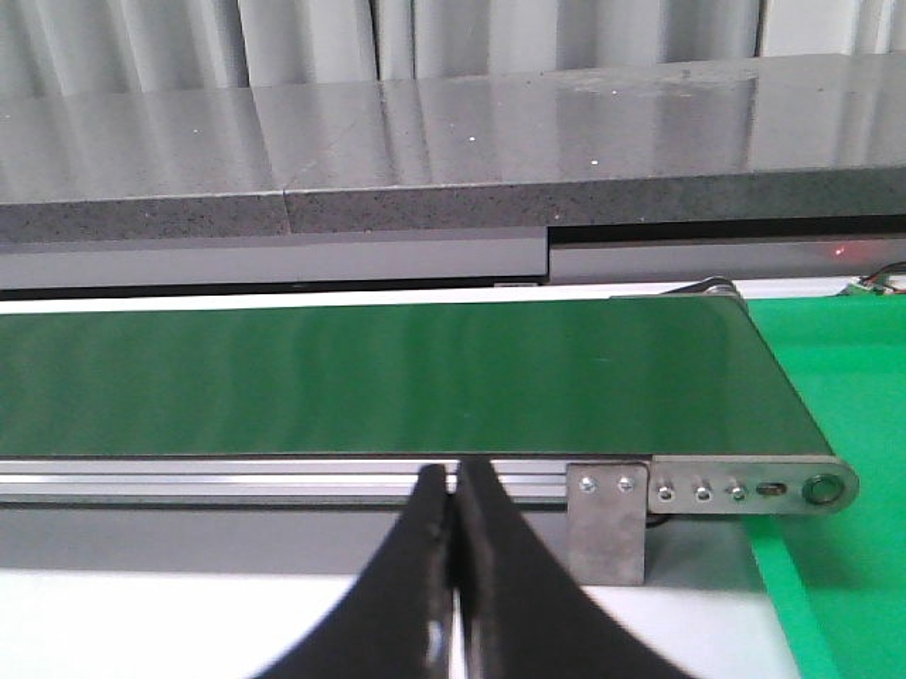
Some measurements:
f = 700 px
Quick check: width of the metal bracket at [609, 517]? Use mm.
34 mm.

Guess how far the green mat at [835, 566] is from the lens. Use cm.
31.9 cm.

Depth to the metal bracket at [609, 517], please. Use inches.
12.0 in.

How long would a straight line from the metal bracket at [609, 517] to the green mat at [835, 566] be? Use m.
0.110 m.

